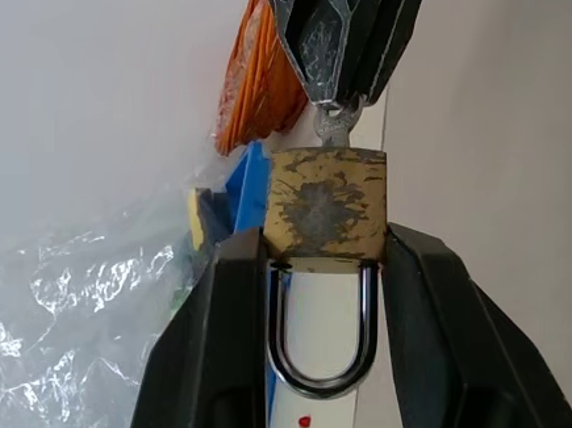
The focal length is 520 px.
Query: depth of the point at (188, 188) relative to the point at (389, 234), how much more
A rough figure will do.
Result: Around 0.59m deeper.
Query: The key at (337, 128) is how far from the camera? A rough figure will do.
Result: It's roughly 0.11m from the lens.
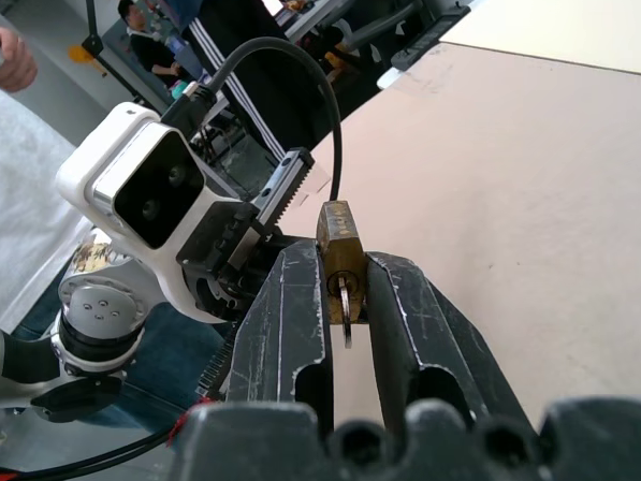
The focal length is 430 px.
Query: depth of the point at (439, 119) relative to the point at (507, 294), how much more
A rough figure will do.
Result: Around 0.20m deeper.
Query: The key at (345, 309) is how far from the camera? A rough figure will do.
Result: It's roughly 0.10m from the lens.
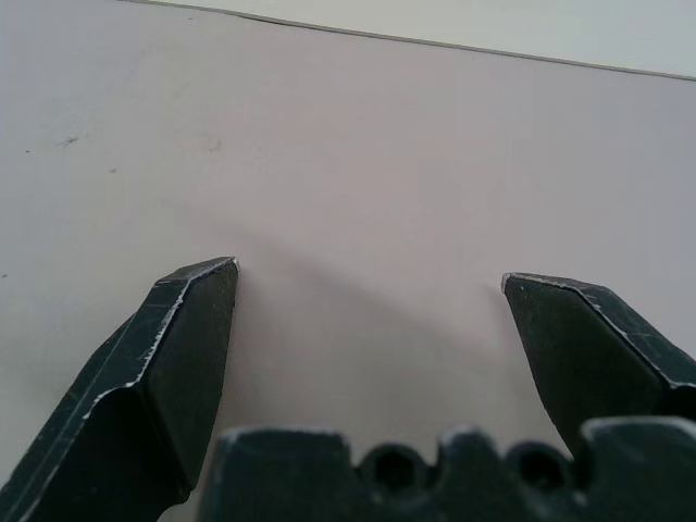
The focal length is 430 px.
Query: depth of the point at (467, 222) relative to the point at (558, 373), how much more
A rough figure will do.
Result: Around 0.04m deeper.
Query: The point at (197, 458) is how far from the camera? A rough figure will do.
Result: It's roughly 0.07m from the lens.
